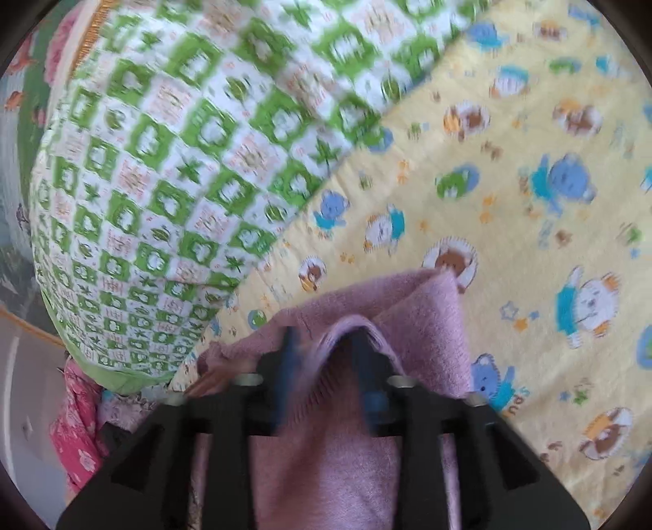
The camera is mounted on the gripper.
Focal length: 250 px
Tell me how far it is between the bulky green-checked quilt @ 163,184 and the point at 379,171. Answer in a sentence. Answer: The 3D distance between the bulky green-checked quilt @ 163,184 and the point at 379,171 comes to 7.3 inches.
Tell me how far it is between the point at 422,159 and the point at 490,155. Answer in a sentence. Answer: The 3D distance between the point at 422,159 and the point at 490,155 comes to 1.8 inches.
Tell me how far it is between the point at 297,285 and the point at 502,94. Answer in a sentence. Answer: The 3D distance between the point at 297,285 and the point at 502,94 comes to 8.8 inches.
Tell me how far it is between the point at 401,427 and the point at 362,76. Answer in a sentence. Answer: The 3D distance between the point at 401,427 and the point at 362,76 comes to 8.1 inches.
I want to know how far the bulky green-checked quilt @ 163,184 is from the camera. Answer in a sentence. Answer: In this image, the depth of the bulky green-checked quilt @ 163,184 is roughly 7.2 inches.
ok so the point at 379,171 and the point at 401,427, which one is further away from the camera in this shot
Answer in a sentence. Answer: Of the point at 379,171 and the point at 401,427, the one farther from the camera is the point at 379,171.
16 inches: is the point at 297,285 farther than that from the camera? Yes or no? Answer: no
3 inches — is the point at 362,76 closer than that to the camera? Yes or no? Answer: no
